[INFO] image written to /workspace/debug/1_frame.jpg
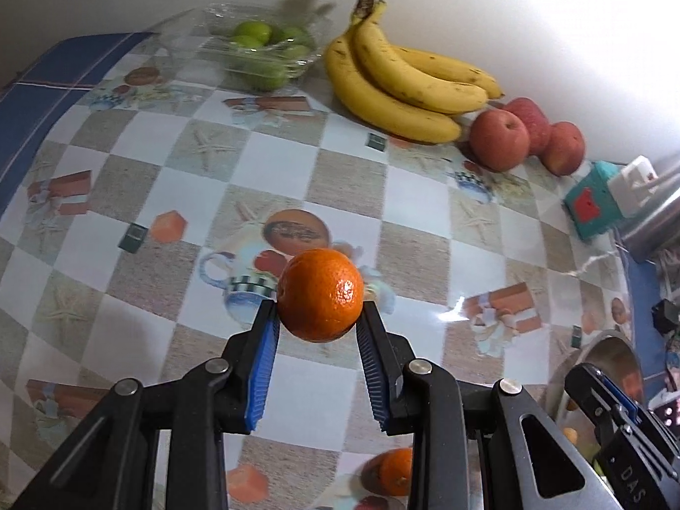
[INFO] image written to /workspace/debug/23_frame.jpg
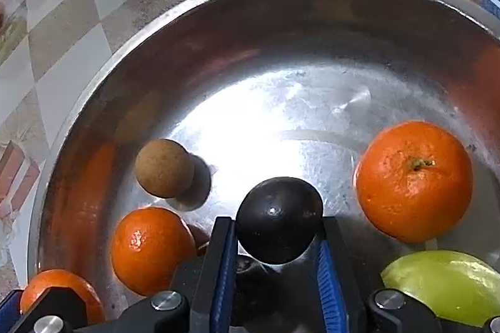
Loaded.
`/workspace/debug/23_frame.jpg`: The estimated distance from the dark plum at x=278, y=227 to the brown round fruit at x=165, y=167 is 66 mm.
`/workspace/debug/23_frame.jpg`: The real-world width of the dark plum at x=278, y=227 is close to 29 mm.
